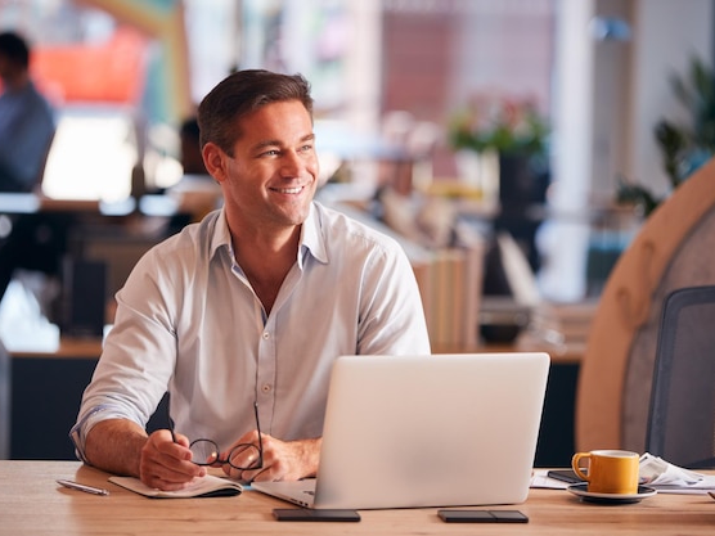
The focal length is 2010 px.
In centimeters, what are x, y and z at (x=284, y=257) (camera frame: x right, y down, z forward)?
(-14, -2, 380)

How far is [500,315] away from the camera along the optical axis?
650 centimetres

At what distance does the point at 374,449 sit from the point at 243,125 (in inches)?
40.5

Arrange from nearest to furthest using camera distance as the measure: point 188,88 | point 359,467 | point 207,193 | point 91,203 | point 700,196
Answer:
point 359,467 → point 700,196 → point 207,193 → point 91,203 → point 188,88

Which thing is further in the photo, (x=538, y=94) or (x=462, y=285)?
(x=538, y=94)

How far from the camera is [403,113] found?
19.6 m

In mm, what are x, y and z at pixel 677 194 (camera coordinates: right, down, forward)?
(808, -185, 5097)

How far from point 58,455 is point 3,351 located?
0.48 m

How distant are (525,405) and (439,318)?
10.6ft

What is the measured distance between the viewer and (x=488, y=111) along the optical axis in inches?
633

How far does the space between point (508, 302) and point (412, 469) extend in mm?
3841

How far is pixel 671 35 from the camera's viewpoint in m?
16.5

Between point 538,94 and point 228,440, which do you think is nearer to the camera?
point 228,440

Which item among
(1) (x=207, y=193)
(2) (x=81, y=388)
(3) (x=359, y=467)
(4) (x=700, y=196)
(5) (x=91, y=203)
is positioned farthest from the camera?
(5) (x=91, y=203)

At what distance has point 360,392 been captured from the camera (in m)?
2.74

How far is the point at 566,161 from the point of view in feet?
60.5

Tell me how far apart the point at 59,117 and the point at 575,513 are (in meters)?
15.6

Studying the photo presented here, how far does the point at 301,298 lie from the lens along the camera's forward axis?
376 centimetres

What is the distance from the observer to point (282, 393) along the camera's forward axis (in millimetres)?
3722

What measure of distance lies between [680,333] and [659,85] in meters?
12.9

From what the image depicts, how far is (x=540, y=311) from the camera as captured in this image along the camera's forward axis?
23.8ft

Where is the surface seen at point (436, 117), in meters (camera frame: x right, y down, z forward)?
(0.77, -1.46, 19.60)

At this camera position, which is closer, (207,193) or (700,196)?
(700,196)
